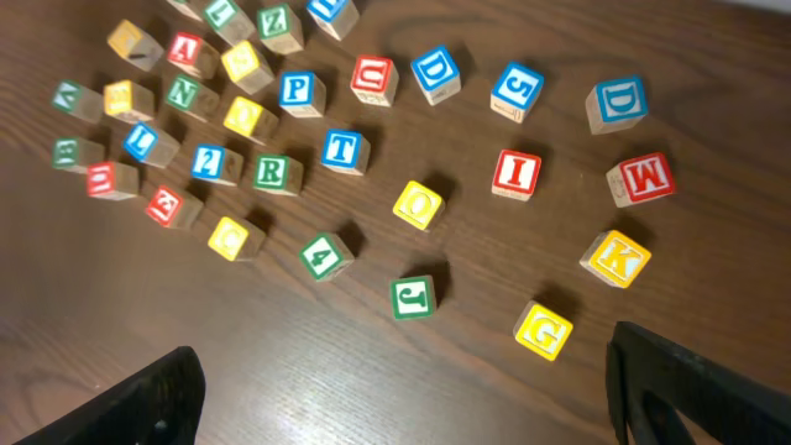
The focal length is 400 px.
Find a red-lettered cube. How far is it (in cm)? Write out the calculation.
Location: (514, 179)
Opposite edges: (510, 196), (521, 153)
Span in the image = sqrt((521 - 510)^2 + (196 - 153)^2) = 44 px
True span ≈ 3.3 cm
Depth = focal length * true span / span in the image = 400 * 3.3 / 44 = 30.0 cm
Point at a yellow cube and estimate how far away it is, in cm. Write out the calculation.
Location: (541, 329)
Opposite edges: (531, 349), (553, 311)
Span in the image = sqrt((553 - 531)^2 + (349 - 311)^2) = 44 px
True span ≈ 3.1 cm
Depth = focal length * true span / span in the image = 400 * 3.1 / 44 = 28.2 cm
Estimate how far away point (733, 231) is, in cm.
29.0
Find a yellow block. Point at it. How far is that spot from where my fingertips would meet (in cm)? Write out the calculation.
Where the fingertips would meet: at (390, 368), depth ≈ 9.5 cm
Yellow block: at (229, 236), depth ≈ 34.7 cm
Ahead = object depth - fingertip depth = 34.7 - 9.5 = 25.2 cm
Right of the fingertips ≈ -14.0 cm
Down from the fingertips ≈ -2.1 cm
Straight-line distance = sqrt(ahead^2 + right^2 + down^2) = sqrt(25.2^2 + (-14.0)^2 + (-2.1)^2) = 28.9 cm
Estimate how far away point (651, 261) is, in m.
0.299
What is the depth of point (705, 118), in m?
0.302
